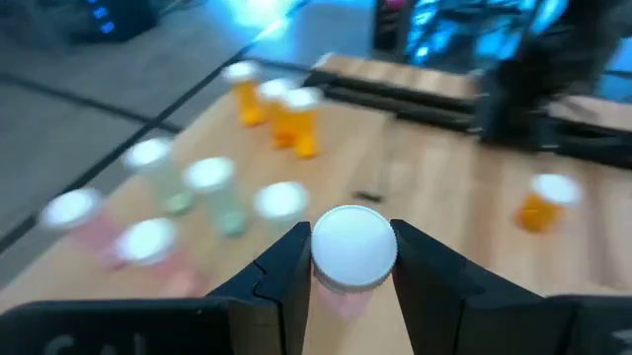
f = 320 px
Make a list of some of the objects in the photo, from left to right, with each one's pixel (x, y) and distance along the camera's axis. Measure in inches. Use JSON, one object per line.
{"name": "green bottle with white cap", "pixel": [151, 159], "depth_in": 8.6}
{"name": "green bottle with white cap", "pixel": [212, 178], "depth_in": 8.0}

